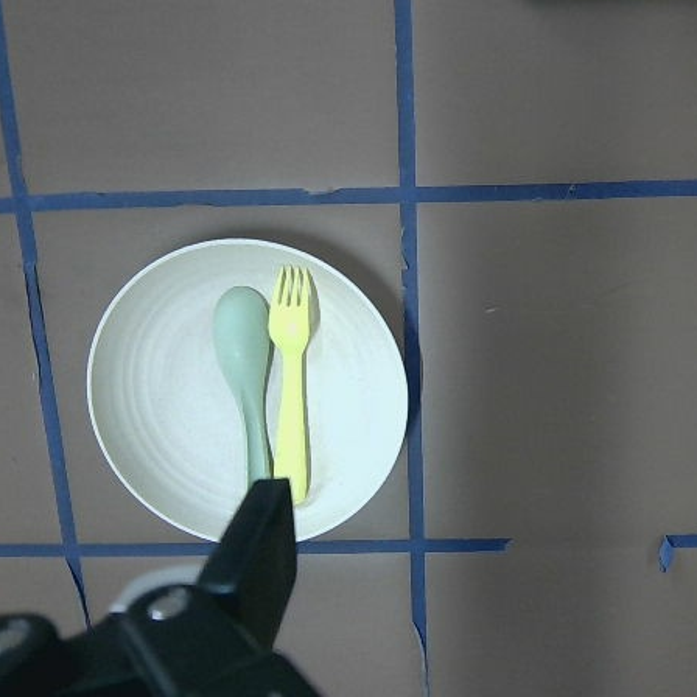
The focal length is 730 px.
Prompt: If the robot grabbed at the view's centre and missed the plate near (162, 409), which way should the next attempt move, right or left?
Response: Left.

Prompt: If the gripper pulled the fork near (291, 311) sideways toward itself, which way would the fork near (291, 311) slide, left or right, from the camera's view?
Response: Right.

